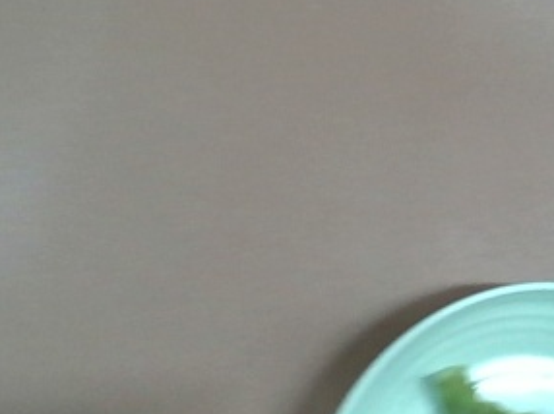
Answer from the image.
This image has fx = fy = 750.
Does the spot at (285, 74) fall at a range of less than 30 inches from the camera?
[A] Yes [B] No
Answer: A
Estimate the real-world distance between the spot at (111, 204) and the spot at (175, 175).
[A] 1.1 inches [B] 2.1 inches
Answer: A
How distant is the spot at (285, 74) from the spot at (270, 2)?
[A] 1.3 inches [B] 0.6 inches [C] 5.1 inches [D] 2.5 inches
Answer: A
How far back from the lens is the spot at (196, 24)?
[A] 7.1 inches [B] 12.7 inches [C] 40.6 inches [D] 22.7 inches
Answer: B
Quick one: depth of the spot at (270, 2)?
[A] 22.6 inches [B] 39.6 inches [C] 12.9 inches [D] 69.5 inches
Answer: C
Find the depth of the spot at (111, 204).
[A] 3.9 inches [B] 12.3 inches [C] 6.9 inches [D] 21.9 inches
Answer: B
Estimate how far from the lens the spot at (175, 175) is.
[A] 12.4 inches [B] 6.7 inches
Answer: A
In the actual world, the spot at (196, 24) is how far from the spot at (347, 329)?
[A] 0.6 inches [B] 5.7 inches [C] 1.3 inches [D] 2.7 inches
Answer: B
